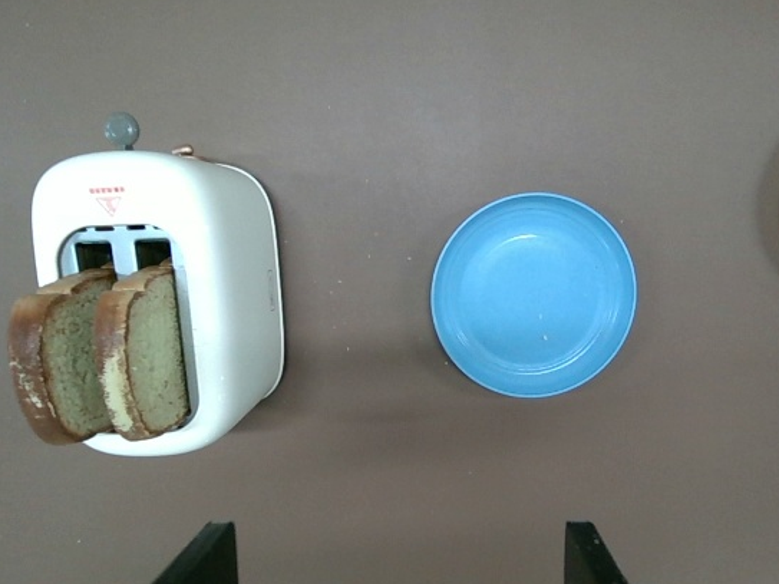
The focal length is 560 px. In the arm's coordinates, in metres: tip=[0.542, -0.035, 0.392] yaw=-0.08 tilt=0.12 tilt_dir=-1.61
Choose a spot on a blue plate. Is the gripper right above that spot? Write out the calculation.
Blue plate: at (534, 294)
Going straight down, the gripper lands at: (425, 304)
Error right in the picture ≈ 0.108 m
Error up in the picture ≈ 0.009 m
Picture right, in the arm's axes = (cos(yaw), sin(yaw)) = (cos(-0.08), sin(-0.08)) = (0.997, -0.080)
Picture up, in the arm's axes = (-sin(yaw), cos(yaw)) = (0.080, 0.997)
Move = error right × picture right + error up × picture up = 0.108 × (0.997, -0.080) + 0.009 × (0.080, 0.997) = (0.108, 0.000) m
Target = tip + move = (0.542, -0.035) + (0.108, 0.000) = (0.650, -0.035) m
Distance to move = √(0.108² + 0.000²) = 0.108 m
Lined up (within 0.02 m)? 0.108 ≥ 0.02, so no
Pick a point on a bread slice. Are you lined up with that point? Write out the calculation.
Bread slice: at (52, 359)
Going straight down, the gripper lands at: (425, 304)
Error right in the picture ≈ -0.220 m
Error up in the picture ≈ 0.011 m (measured parallel to the ground, though from here the point appears below the landing spot)
Picture right, in the arm's axes = (cos(yaw), sin(yaw)) = (cos(-0.08), sin(-0.08)) = (0.997, -0.080)
Picture up, in the arm's axes = (-sin(yaw), cos(yaw)) = (0.080, 0.997)
Move = error right × picture right + error up × picture up = -0.220 × (0.997, -0.080) + 0.011 × (0.080, 0.997) = (-0.218, 0.029) m
Target = tip + move = (0.542, -0.035) + (-0.218, 0.029) = (0.324, -0.006) m
Distance to move = √((-0.218)² + 0.029²) = 0.220 m
Lined up (within 0.02 m)? 0.220 ≥ 0.02, so no
